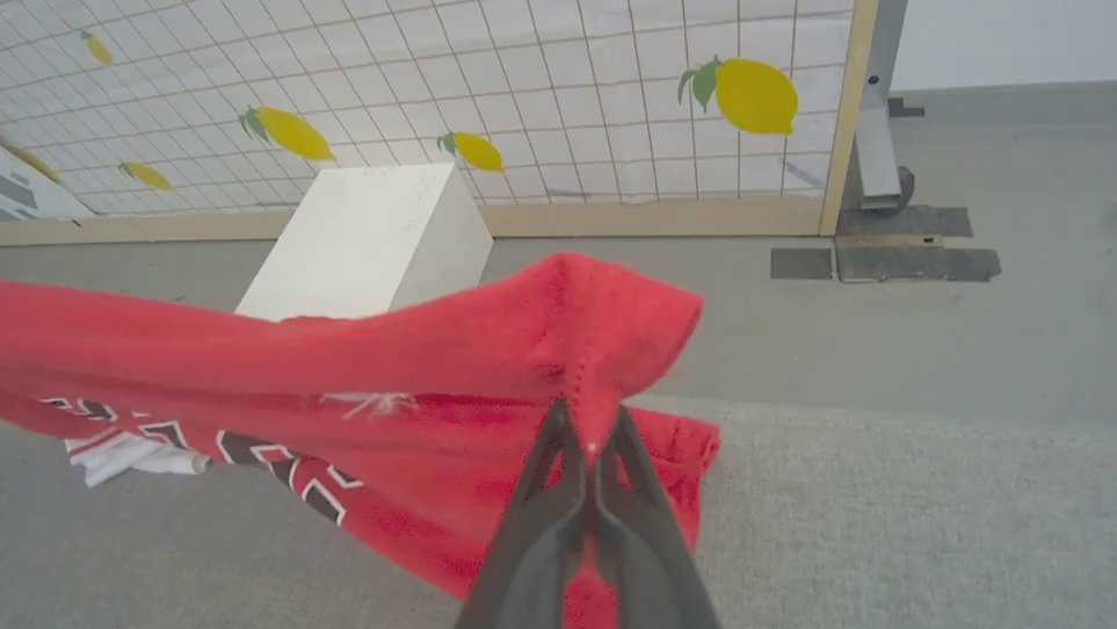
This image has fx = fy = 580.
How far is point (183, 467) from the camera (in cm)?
29.4
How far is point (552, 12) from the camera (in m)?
0.563
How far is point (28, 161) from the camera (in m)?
0.964
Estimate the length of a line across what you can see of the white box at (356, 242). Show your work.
Actual span ≈ 29.4 cm
Opposite edges: (273, 246), (491, 237)
Span in pixels = sqrt((491 - 273)^2 + (246 - 237)^2) = 218 px
